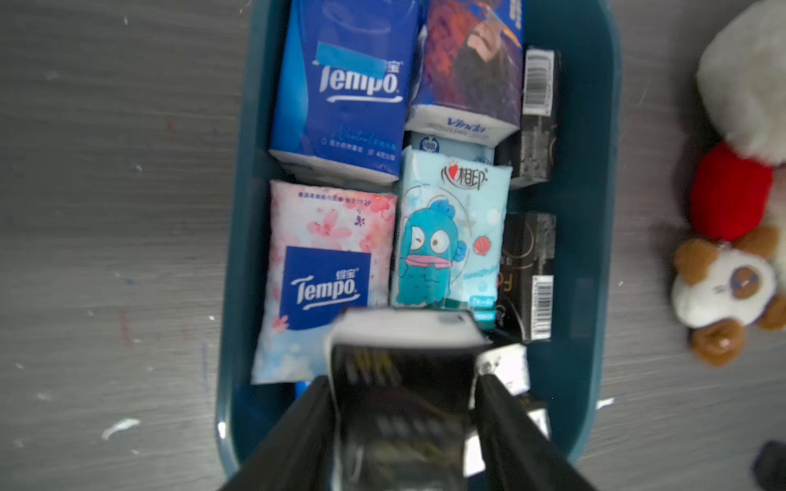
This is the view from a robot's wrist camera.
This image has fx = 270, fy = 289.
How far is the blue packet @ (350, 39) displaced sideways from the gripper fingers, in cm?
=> left by 2.0 centimeters
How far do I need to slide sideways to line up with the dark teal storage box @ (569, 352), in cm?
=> right by 8.2 centimeters
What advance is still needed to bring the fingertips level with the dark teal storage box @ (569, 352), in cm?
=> 3.2 centimeters
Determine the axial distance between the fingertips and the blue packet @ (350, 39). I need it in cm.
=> 7.1 centimeters
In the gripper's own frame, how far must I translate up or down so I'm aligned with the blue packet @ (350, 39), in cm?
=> up by 10.5 centimeters
